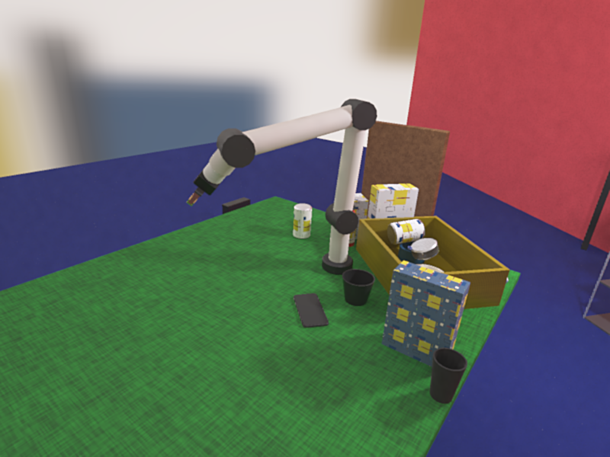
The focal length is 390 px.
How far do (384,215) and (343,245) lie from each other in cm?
27.3

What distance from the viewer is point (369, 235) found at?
50.39 inches

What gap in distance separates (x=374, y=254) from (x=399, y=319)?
0.379 meters

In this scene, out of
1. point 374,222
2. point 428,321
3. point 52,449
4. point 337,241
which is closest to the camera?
point 52,449

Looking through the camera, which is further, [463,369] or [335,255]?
[335,255]

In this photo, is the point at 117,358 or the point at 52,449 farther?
the point at 117,358

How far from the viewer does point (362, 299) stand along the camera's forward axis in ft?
3.522

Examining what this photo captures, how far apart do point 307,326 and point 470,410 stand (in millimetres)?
1004

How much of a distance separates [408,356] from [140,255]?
35.71 inches

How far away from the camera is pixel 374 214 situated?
141.2 centimetres

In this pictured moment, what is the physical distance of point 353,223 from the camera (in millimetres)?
1181

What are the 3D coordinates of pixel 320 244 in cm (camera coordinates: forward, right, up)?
(143.3, 5.8, -6.1)

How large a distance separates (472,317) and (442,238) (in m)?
0.377

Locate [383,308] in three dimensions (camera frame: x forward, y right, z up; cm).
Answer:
(108.0, 22.1, -22.5)

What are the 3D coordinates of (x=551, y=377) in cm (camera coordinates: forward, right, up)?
(175.3, 111.9, -67.7)

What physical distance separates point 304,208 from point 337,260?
0.283 m

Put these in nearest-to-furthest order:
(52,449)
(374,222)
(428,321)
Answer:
1. (52,449)
2. (428,321)
3. (374,222)

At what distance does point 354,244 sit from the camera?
1.447 meters

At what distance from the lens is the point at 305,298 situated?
1095mm

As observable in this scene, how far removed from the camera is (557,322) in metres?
2.138

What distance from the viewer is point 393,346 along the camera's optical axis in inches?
36.43

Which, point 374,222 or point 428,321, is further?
point 374,222

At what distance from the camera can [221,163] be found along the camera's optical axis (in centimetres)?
90.9
